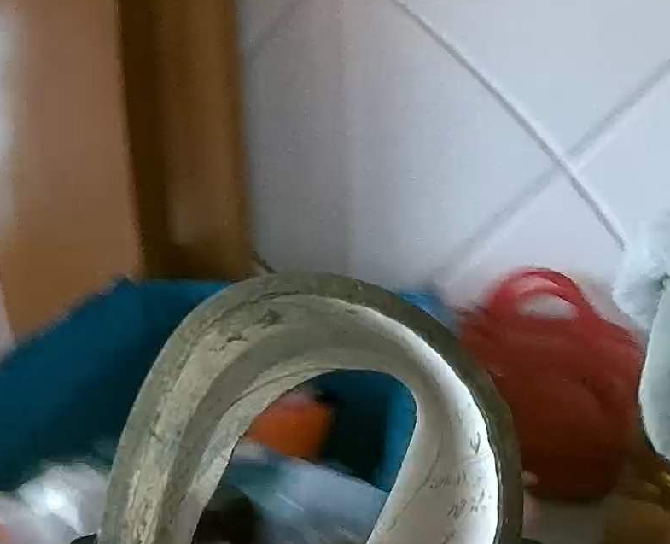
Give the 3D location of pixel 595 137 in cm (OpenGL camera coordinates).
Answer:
(34.8, 19.0, -62.9)

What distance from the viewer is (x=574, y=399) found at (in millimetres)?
577

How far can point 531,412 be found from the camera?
0.59 m

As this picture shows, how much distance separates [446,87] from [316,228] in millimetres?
272

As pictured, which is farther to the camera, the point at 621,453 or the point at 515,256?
the point at 515,256

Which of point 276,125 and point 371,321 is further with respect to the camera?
point 276,125

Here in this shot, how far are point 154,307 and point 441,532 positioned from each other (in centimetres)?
62.4

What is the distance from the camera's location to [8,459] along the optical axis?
15.62 inches

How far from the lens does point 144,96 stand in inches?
24.66

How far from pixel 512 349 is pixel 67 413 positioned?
1.691ft

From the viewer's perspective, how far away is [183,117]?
640 millimetres

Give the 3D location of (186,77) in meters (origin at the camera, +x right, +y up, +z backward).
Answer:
(-0.185, 0.255, -0.623)

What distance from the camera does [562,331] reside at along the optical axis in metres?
0.61

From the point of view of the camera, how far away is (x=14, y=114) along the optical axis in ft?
2.05

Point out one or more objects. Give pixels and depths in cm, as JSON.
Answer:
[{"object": "red handbag", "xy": [550, 389], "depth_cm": 58.4}, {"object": "worn tape roll", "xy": [465, 507], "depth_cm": 7.9}, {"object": "white tiled wall", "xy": [602, 29], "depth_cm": 58.4}]

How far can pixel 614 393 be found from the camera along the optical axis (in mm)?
570

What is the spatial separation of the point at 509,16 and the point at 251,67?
0.36 metres

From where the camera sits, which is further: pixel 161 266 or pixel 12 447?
pixel 161 266
